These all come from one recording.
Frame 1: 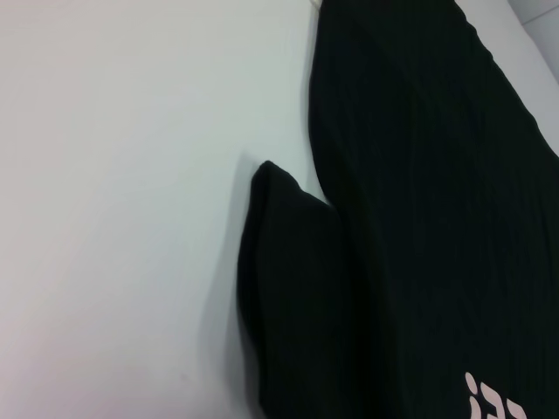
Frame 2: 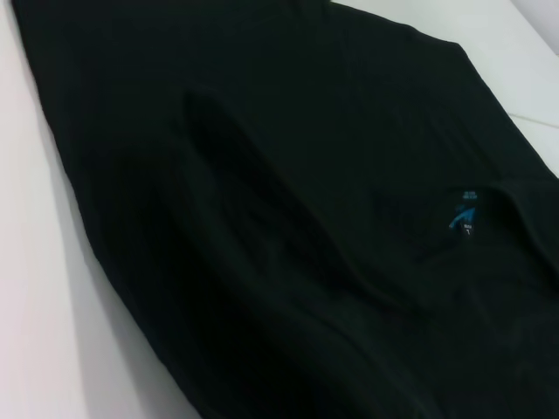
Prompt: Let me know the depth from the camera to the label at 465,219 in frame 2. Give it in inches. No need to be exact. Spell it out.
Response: fifteen inches

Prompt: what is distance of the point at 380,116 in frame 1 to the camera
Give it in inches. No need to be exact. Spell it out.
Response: fourteen inches

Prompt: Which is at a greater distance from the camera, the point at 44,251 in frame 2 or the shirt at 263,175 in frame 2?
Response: the shirt at 263,175 in frame 2

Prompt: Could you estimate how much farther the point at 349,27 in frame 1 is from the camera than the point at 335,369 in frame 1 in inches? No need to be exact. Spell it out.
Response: five inches

